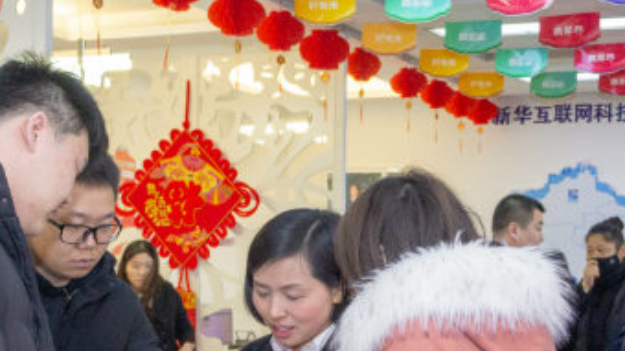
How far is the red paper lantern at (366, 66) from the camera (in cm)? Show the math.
Endpoints: (361, 47), (361, 82)
Actual size ≈ 26.8 cm
Size in the image = 82 − 47 = 35 px
Focal length ≈ 1090 px
Depth = focal length × actual size ÷ size in the image = 1090 × 26.8 ÷ 35 = 834.6 cm
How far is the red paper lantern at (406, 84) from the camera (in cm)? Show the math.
Endpoints: (389, 82), (427, 82)
Actual size ≈ 32.7 cm
Size in the image = 427 − 389 = 38 px
Depth = focal length × actual size ÷ size in the image = 1090 × 32.7 ÷ 38 = 938.0 cm
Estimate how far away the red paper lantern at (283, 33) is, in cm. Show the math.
Endpoints: (263, 18), (297, 44)
Actual size ≈ 27.4 cm
Size in the image = √((297 − 263)² + (44 − 18)²) = 43 px
Depth = focal length × actual size ÷ size in the image = 1090 × 27.4 ÷ 43 = 694.6 cm
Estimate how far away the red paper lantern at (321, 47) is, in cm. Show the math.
Endpoints: (299, 49), (349, 49)
Actual size ≈ 34.1 cm
Size in the image = 349 − 299 = 50 px
Depth = focal length × actual size ÷ size in the image = 1090 × 34.1 ÷ 50 = 743.4 cm
